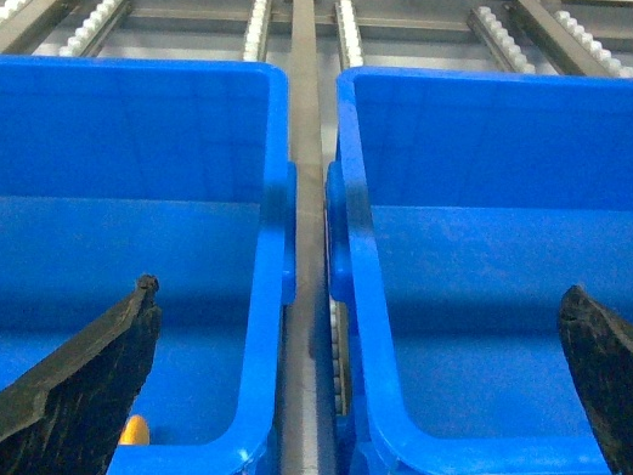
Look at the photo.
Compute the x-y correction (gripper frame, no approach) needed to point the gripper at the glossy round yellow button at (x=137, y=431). Move 12.7 centimetres left and 22.5 centimetres down.
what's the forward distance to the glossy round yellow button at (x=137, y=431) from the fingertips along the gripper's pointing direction 12.1 centimetres more.
